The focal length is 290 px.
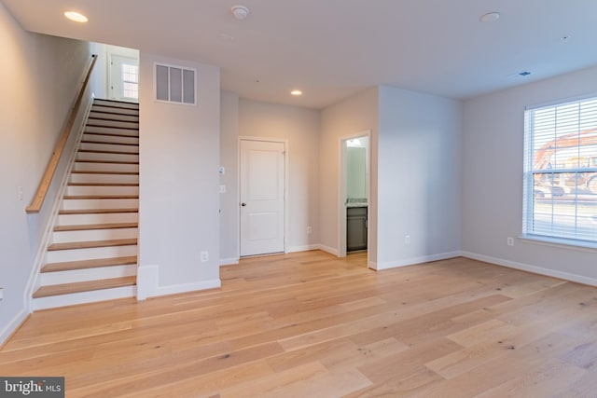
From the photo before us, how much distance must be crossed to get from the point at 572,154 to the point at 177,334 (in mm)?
5045

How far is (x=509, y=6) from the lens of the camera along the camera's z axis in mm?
2297

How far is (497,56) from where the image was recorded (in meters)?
3.22

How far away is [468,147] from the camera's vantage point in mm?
4965

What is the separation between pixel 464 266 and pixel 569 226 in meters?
1.38

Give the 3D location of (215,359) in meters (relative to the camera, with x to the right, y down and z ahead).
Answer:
(-0.59, 1.14, 2.06)

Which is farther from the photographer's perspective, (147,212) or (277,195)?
(277,195)

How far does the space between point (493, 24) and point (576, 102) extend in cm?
216

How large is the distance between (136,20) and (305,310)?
306cm

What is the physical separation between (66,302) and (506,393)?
3.73 m

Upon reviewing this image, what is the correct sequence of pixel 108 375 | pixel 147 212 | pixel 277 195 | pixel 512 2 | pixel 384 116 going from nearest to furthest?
pixel 108 375 < pixel 512 2 < pixel 147 212 < pixel 384 116 < pixel 277 195

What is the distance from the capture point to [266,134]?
5066 millimetres

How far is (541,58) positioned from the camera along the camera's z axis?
10.7 feet

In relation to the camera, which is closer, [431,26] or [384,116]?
[431,26]

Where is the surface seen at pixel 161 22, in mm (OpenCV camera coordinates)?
(-1198, -1545, 2537)

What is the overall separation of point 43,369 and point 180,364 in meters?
0.88

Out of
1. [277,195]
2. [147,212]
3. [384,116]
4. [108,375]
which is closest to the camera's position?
[108,375]

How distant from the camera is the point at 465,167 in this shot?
5.02m

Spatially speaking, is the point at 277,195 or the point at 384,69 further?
the point at 277,195

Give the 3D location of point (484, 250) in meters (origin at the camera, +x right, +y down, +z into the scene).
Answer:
(3.07, 0.85, 4.77)

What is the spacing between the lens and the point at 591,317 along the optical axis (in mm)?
2691

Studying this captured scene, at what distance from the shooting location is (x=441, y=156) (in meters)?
4.83

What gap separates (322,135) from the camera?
547 centimetres
